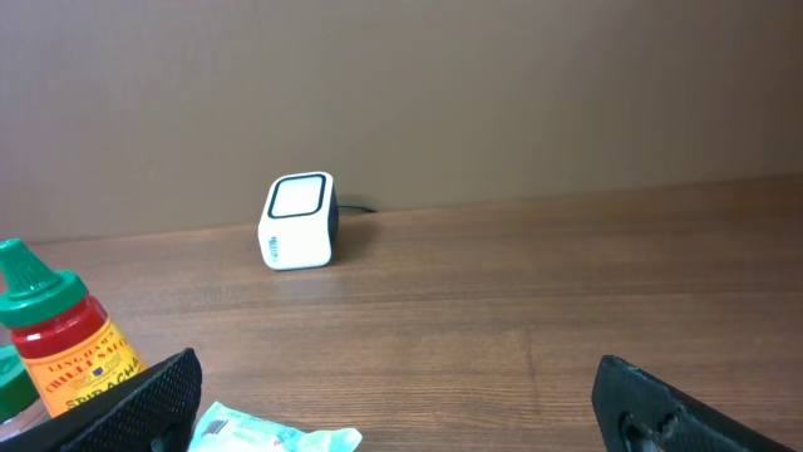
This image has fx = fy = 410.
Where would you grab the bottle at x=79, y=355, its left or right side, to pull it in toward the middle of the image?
right
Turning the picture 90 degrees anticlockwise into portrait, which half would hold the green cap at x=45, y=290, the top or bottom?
bottom
